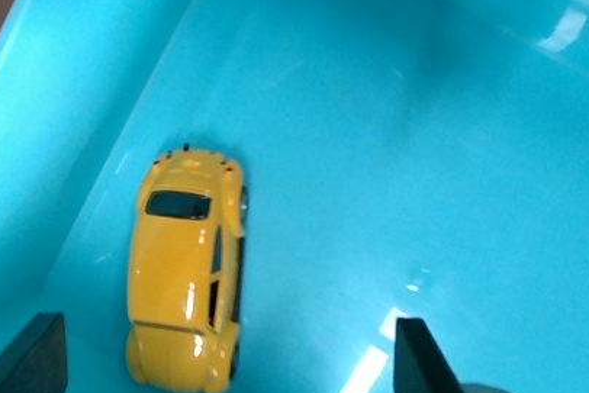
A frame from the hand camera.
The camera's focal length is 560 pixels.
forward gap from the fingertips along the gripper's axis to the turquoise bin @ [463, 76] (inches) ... 3.2
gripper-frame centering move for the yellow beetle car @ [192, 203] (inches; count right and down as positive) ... (-0.8, -0.8)
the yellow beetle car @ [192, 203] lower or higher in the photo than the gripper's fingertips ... higher
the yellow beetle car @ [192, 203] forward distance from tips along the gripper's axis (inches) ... 2.6
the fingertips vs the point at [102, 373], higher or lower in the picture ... higher
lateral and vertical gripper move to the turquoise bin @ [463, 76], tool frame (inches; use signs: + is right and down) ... (3.6, -2.8)
